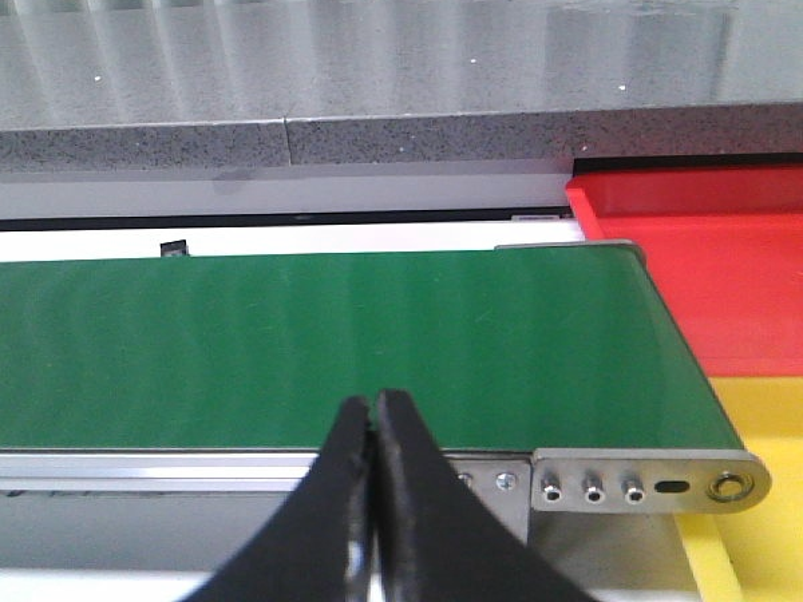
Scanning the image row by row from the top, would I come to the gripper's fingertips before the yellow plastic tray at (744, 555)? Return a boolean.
True.
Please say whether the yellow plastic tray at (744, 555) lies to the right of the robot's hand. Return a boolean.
True
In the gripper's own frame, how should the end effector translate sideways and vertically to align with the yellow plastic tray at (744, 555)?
Shift 0.148 metres right and 0.133 metres down.
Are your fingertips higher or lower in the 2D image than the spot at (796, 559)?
The fingertips are higher in the 2D image.
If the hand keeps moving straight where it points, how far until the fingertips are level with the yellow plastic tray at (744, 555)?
0.113 metres more.
